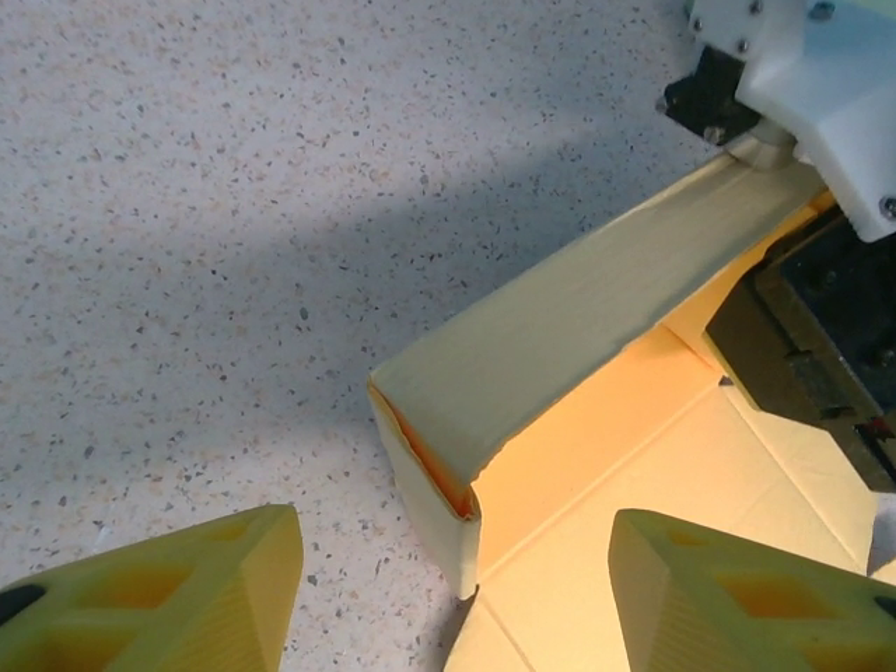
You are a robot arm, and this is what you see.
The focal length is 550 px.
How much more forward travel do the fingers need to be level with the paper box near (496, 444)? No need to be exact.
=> It's 2 cm.
